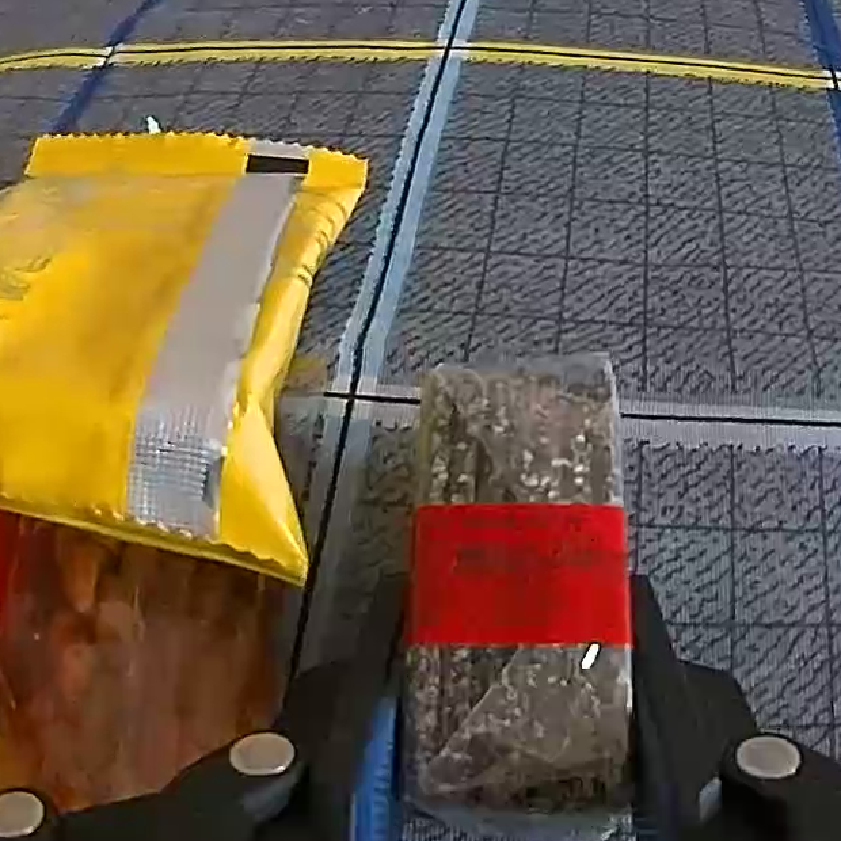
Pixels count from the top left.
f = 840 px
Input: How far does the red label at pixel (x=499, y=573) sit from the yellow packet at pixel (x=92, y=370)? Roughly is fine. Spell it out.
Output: Six centimetres.
